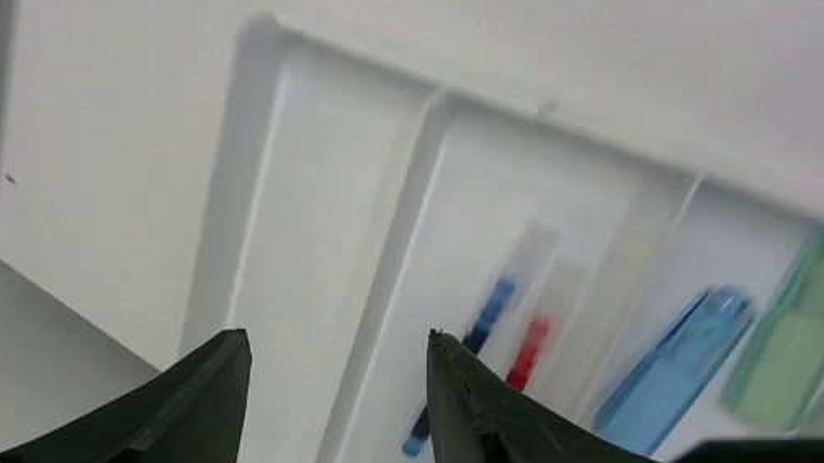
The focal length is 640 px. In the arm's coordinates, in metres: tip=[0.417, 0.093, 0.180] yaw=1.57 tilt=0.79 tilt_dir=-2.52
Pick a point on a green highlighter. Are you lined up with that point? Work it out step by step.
Green highlighter: pixel (797, 339)
Spot straight below the gripper: (526, 231)
Offset right in the picture ≈ 0.105 m
Offset up in the picture ≈ -0.032 m
Picture right, in the arm's axes = (cos(yaw), sin(yaw)) = (cos(1.57), sin(1.57)) = (0.001, 1.000)
Picture up, in the arm's axes = (-sin(yaw), cos(yaw)) = (-1.000, 0.001)
Move = offset right × picture right + offset up × picture up = 0.105 × (0.001, 1.000) + (-0.032) × (-1.000, 0.001) = (0.032, 0.105) m
Goal = tip + move = (0.417, 0.093) + (0.032, 0.105) = (0.449, 0.198) m
Length of the move = √(0.032² + 0.105²) = 0.110 m
Lined up (within 0.02 m)? 0.110 ≥ 0.02, so no
